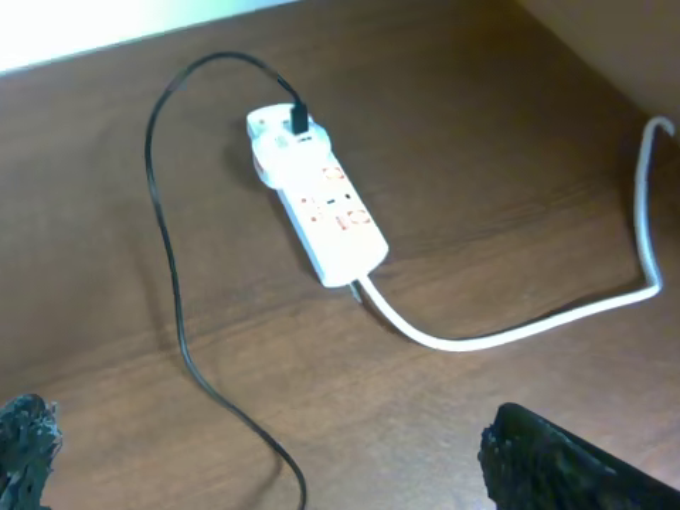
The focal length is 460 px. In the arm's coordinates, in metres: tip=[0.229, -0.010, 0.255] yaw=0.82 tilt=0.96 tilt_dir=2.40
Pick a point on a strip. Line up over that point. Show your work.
Strip: pixel (323, 213)
Spot straight below the gripper: (278, 496)
Offset right in the picture ≈ 0.040 m
Offset up in the picture ≈ 0.227 m
Picture right, in the arm's axes = (cos(yaw), sin(yaw)) = (cos(0.82), sin(0.82)) = (0.682, 0.731)
Picture up, in the arm's axes = (-sin(yaw), cos(yaw)) = (-0.731, 0.682)
Move = offset right * picture right + offset up * picture up = 0.040 * (0.682, 0.731) + 0.227 * (-0.731, 0.682) = (-0.139, 0.184) m
New position = tip + move = (0.229, -0.010) + (-0.139, 0.184) = (0.090, 0.174) m
Distance to move = sqrt((-0.139)^2 + 0.184^2) = 0.231 m
Lined up to begin with (within 0.02 m)? 0.231 >= 0.02, so no
